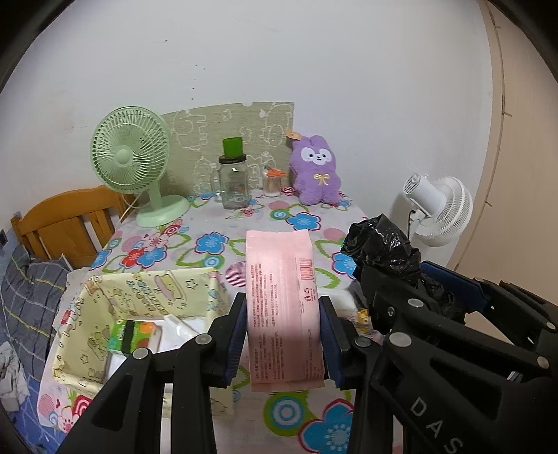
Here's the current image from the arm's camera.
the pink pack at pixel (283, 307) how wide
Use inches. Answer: About 1.5 inches.
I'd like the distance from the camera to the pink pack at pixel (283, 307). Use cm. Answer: About 10.8 centimeters.
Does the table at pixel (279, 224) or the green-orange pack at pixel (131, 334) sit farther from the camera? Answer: The table.
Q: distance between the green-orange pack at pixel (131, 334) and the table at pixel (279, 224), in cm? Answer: About 38.7 centimeters.
